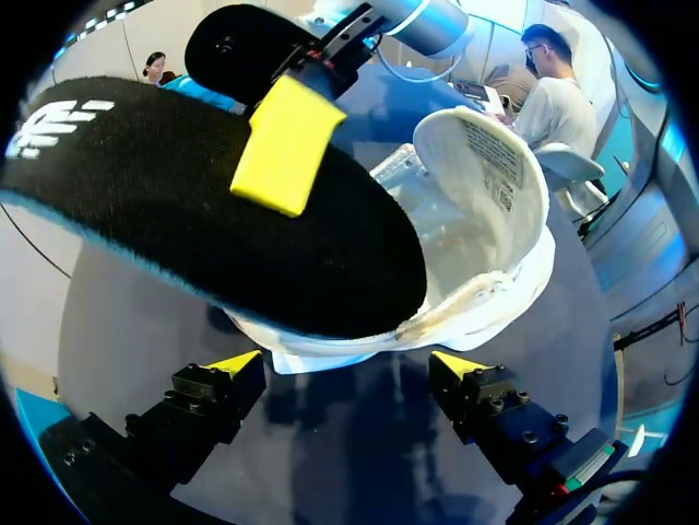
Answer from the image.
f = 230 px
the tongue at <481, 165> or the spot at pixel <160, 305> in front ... The tongue at <481, 165>
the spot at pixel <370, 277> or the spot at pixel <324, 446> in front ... The spot at pixel <370, 277>
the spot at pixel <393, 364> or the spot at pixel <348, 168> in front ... The spot at pixel <348, 168>
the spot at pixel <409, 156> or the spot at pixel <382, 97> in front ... The spot at pixel <409, 156>
